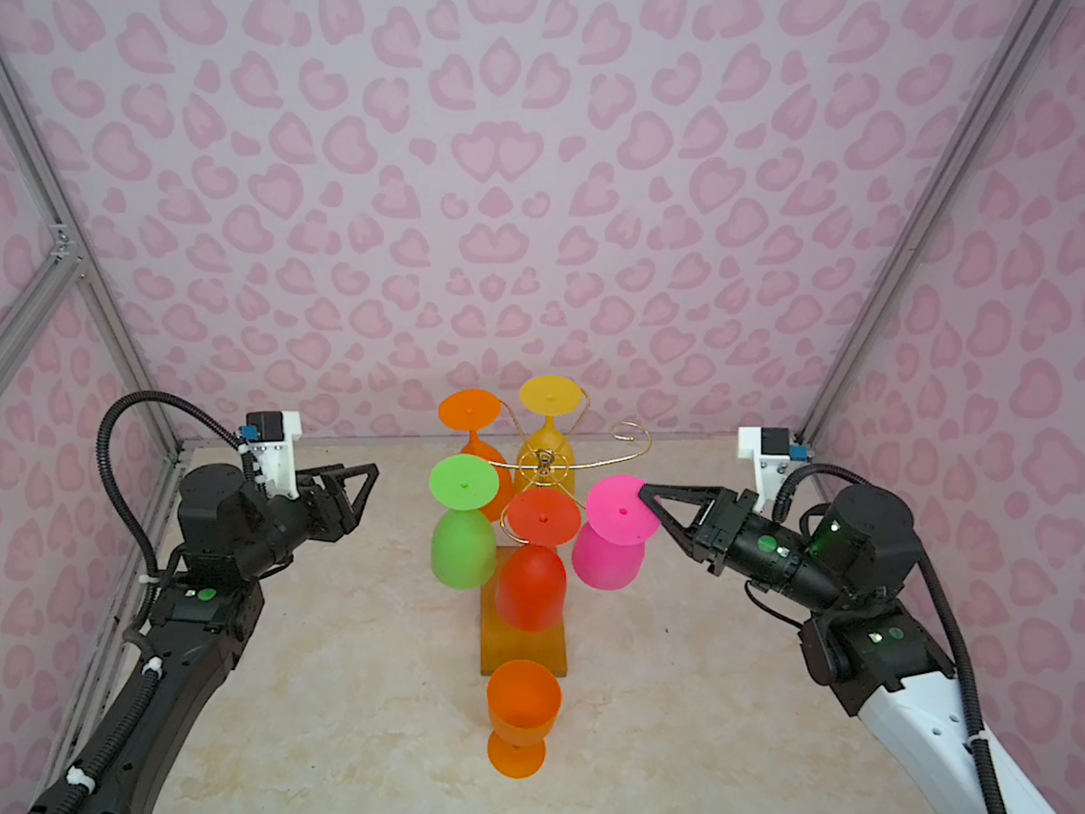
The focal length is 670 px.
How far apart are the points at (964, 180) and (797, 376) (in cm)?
36.8
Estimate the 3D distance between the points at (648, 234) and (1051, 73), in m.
0.461
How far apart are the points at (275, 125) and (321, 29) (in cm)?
12.6
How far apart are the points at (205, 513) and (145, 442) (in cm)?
72.3
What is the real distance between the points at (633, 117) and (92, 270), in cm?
77.9
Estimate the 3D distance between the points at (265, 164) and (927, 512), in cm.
105.6
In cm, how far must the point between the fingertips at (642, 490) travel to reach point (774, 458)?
12.4
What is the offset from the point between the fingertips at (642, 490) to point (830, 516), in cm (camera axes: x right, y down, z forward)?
11.3, 2.2, -13.6
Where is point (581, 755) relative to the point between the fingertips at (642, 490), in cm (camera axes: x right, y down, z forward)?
-2.4, 34.2, 19.6
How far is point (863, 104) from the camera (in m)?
0.838
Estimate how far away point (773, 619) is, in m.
0.608
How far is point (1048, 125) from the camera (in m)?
0.764
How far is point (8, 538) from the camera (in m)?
0.854
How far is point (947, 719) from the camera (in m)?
0.481
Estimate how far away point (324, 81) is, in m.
0.824
